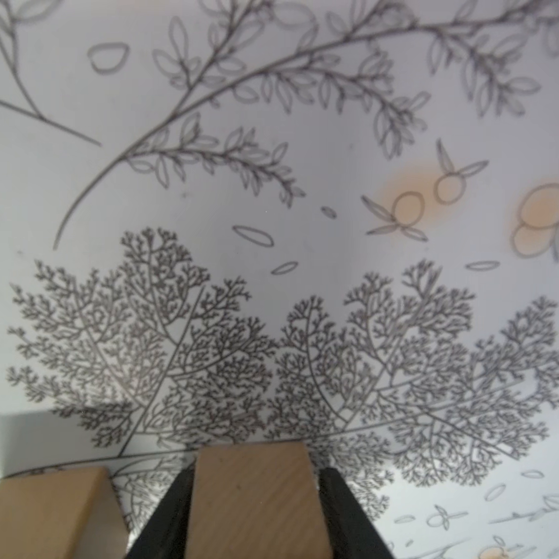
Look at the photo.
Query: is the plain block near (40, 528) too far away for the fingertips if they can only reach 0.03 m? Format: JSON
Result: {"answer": true}
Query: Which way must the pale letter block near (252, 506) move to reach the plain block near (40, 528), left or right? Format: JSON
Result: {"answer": "left"}
